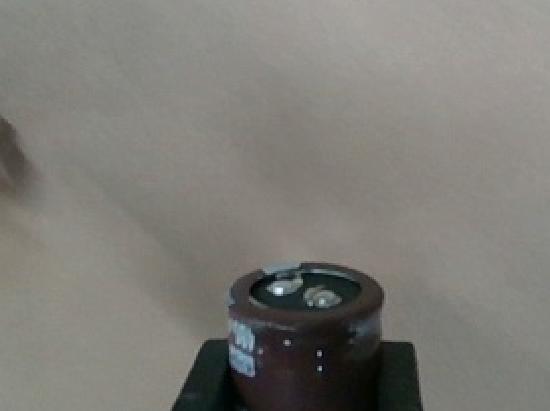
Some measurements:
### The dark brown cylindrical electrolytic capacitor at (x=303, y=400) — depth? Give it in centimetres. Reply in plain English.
Its depth is about 14.2 centimetres.

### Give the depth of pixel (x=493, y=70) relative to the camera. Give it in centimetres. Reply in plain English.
Looks like 18.8 centimetres.

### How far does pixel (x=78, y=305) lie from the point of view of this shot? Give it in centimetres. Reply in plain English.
Somewhere near 23.0 centimetres.

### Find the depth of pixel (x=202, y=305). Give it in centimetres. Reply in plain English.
I'd estimate 22.2 centimetres.

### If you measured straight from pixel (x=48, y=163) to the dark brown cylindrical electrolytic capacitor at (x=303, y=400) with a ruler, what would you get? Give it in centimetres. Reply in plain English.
Close to 11.4 centimetres.

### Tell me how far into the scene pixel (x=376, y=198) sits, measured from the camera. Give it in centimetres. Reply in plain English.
20.3 centimetres from the camera.

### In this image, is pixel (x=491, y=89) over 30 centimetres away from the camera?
No.

